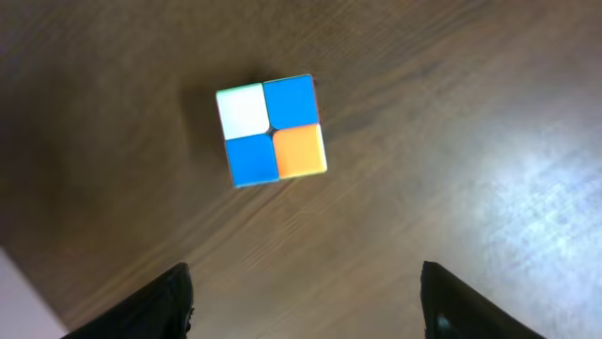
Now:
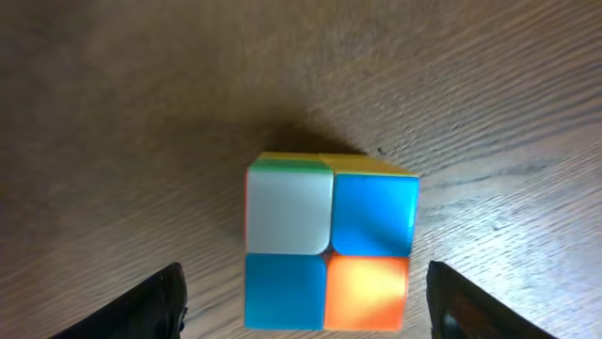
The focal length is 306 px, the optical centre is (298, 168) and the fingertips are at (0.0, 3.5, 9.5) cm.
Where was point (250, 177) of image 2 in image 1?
[217, 96]
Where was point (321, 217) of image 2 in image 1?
[261, 110]
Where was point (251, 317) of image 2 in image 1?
[236, 179]
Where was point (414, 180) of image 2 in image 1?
[307, 77]
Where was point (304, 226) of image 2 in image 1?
[253, 118]
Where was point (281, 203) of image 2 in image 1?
[237, 107]
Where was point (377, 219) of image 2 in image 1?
[293, 104]
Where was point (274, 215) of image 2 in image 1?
[235, 114]
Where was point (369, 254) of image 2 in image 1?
[294, 126]
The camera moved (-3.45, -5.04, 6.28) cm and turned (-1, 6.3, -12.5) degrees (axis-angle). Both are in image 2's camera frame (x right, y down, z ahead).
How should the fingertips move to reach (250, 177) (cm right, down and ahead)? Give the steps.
In image 1: (217, 96)
Lens distortion: small
With the camera's turn undone = (217, 96) rotated by (1, -6.3, 12.5) degrees = (199, 68)
Parallax in y = 68 − 177 = -109 px
Pixels from centre = 68 − 168 = -100 px
Depth = (focal length × move down − pixels from centre × move ahead) ÷ parallax = (306 × (-5.04) − (-100) × 6.28) ÷ (-109) = (-1542.24 − (-628)) ÷ (-109) = -914.24 ÷ (-109) = 8.4 cm
Right of the camera = (x − centre x) × depth ÷ focal length = (250 − 298) × 8.4 ÷ 306 = -1.3 cm
Down from the camera = (y − centre y) × depth ÷ focal length = (177 − 168) × 8.4 ÷ 306 = 0.2 cm
From the fingertips = (right, down, depth) − fingertips = (-1.3, 0.2, 8.4) − (0.0, 3.5, 9.5) = (-1.3, -3.3, -1.1) cm
Would the fingertips close on that exact spot? no
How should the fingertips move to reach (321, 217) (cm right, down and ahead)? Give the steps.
In image 1: (261, 110)
Lens distortion: small
With the camera's turn undone = (261, 110) rotated by (1, -6.3, 12.5) degrees = (241, 93)
Parallax in y = 93 − 217 = -124 px
Pixels from centre = 93 − 168 = -75 px
Depth = (focal length × move down − pixels from centre × move ahead) ÷ parallax = (306 × (-5.04) − (-75) × 6.28) ÷ (-124) = (-1542.24 − (-471)) ÷ (-124) = -1071.24 ÷ (-124) = 8.6 cm
Right of the camera = (x − centre x) × depth ÷ focal length = (321 − 298) × 8.6 ÷ 306 = 0.6 cm
Down from the camera = (y − centre y) × depth ÷ focal length = (217 − 168) × 8.6 ÷ 306 = 1.4 cm
From the fingertips = (right, down, depth) − fingertips = (0.6, 1.4, 8.6) − (0.0, 3.5, 9.5) = (0.6, -2.1, -0.9) cm
Would the fingertips close on that exact spot? no
